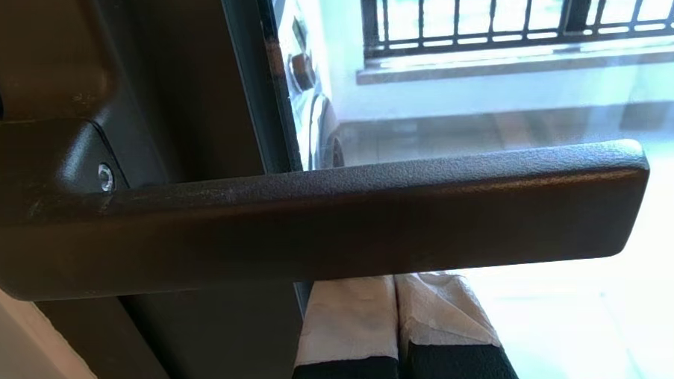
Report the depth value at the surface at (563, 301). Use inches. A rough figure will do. 53 inches.
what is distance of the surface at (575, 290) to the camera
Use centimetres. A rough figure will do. 137 centimetres.
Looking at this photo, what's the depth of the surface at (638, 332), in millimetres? 1253 millimetres.
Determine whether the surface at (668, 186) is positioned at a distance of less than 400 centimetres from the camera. Yes.
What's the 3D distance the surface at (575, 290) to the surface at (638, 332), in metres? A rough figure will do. 0.19 metres.
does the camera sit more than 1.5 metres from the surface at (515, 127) Yes.
